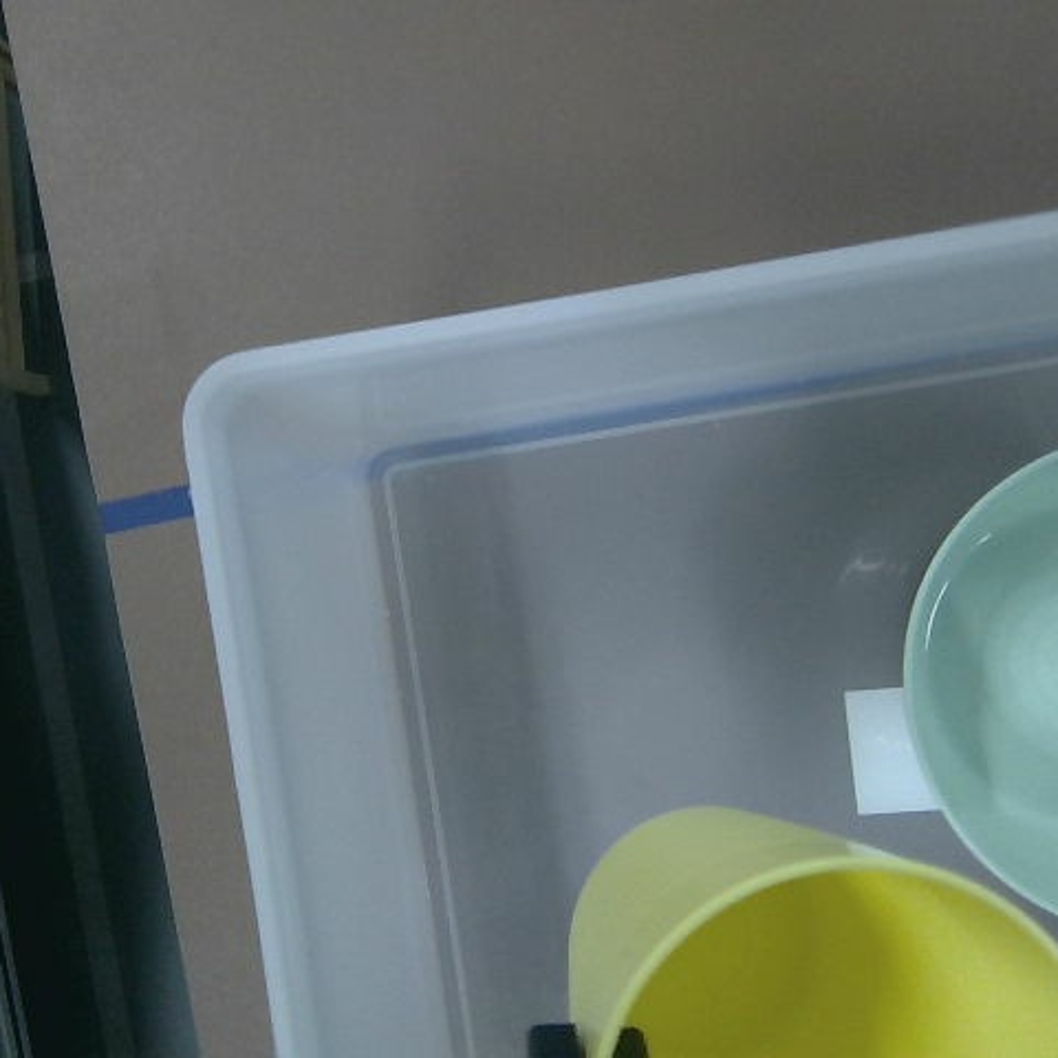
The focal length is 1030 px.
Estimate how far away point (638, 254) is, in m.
0.292
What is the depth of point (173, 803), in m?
0.307
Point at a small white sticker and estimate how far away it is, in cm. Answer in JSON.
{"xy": [891, 783], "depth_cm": 28.4}
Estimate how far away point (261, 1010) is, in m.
0.305
